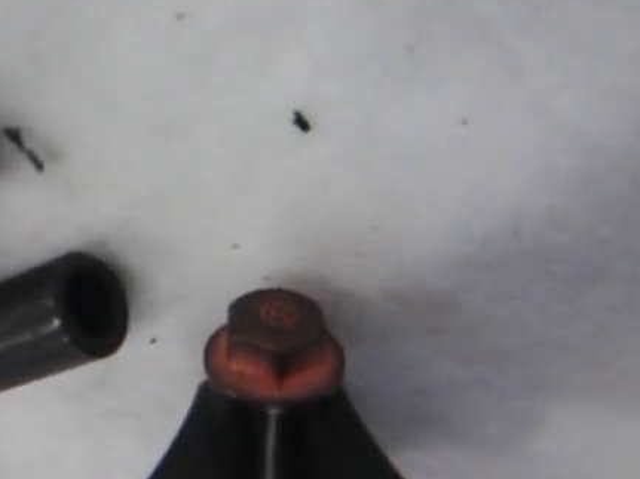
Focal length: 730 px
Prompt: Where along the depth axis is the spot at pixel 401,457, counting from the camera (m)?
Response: Its depth is about 0.119 m.

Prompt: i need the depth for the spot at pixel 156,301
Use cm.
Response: Close to 11.9 cm.

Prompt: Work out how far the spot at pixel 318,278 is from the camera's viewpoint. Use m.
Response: Roughly 0.111 m.

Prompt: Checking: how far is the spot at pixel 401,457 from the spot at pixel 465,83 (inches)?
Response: Roughly 2.4 in.

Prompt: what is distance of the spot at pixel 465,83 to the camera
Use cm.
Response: 9.6 cm or so.

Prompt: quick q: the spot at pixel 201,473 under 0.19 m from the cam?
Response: yep

